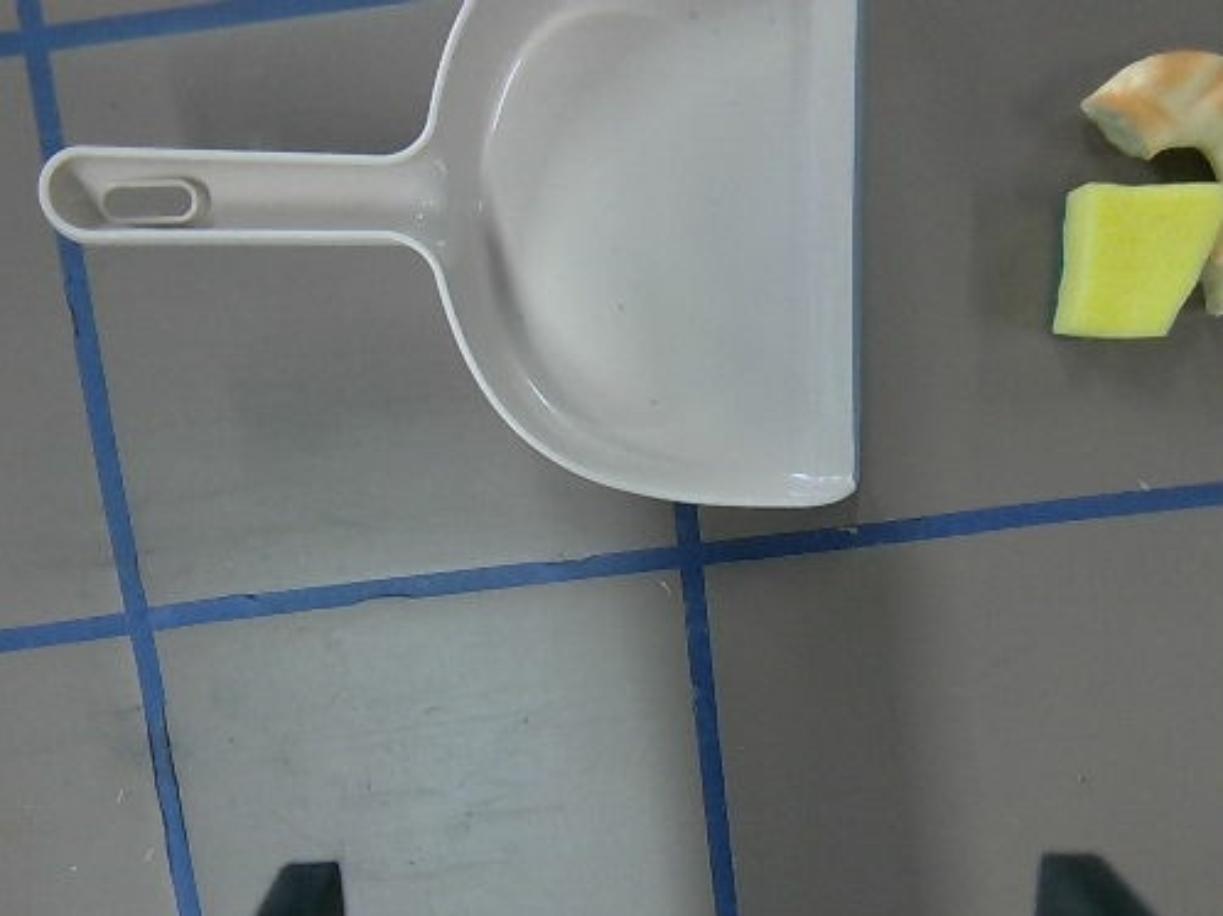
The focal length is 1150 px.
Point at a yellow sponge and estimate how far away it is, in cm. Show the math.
Location: (1135, 239)
Endpoints: (1134, 337), (1144, 187)
Size in the image = √((1144 - 1134)² + (337 - 187)²) = 150 px
Actual size ≈ 5.6 cm
Depth = focal length · actual size / size in the image = 1150 · 5.6 / 150 = 42.9 cm
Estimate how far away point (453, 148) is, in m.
0.436
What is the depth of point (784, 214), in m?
0.458
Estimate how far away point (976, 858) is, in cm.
50.7
